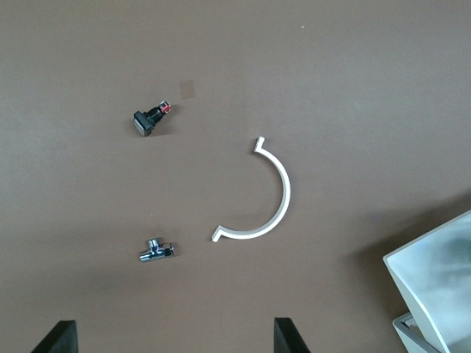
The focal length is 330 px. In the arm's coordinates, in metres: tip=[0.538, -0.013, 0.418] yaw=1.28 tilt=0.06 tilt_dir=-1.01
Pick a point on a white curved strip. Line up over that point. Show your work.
White curved strip: at (286, 193)
Going straight down, the gripper lands at: (202, 203)
Gap right in the image ≈ 0.143 m
Gap up in the image ≈ 0.017 m
Image right, in the arm's axes = (cos(yaw), sin(yaw)) = (cos(1.28), sin(1.28)) = (0.287, 0.958)
Image up, in the arm's axes = (-sin(yaw), cos(yaw)) = (-0.958, 0.287)
Move = gap right * image right + gap up * image up = 0.143 * (0.287, 0.958) + 0.017 * (-0.958, 0.287) = (0.025, 0.142) m
Target = tip + move = (0.538, -0.013) + (0.025, 0.142) = (0.563, 0.129) m
Distance to move = sqrt(0.025^2 + 0.142^2) = 0.144 m
Already lined up (within 0.02 m)? 0.144 >= 0.02, so no
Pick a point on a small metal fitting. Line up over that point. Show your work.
Small metal fitting: at (155, 251)
Going straight down, the gripper lands at: (202, 203)
Gap right in the image ≈ -0.083 m
Gap up in the image ≈ -0.080 m
Image right, in the arm's axes = (cos(yaw), sin(yaw)) = (cos(1.28), sin(1.28)) = (0.287, 0.958)
Image up, in the arm's axes = (-sin(yaw), cos(yaw)) = (-0.958, 0.287)
Move = gap right * image right + gap up * image up = -0.083 * (0.287, 0.958) + (-0.080) * (-0.958, 0.287) = (0.053, -0.102) m
Target = tip + move = (0.538, -0.013) + (0.053, -0.102) = (0.591, -0.115) m
Distance to move = sqrt(0.053^2 + (-0.102)^2) = 0.115 m
Already lined up (within 0.02 m)? 0.115 >= 0.02, so no
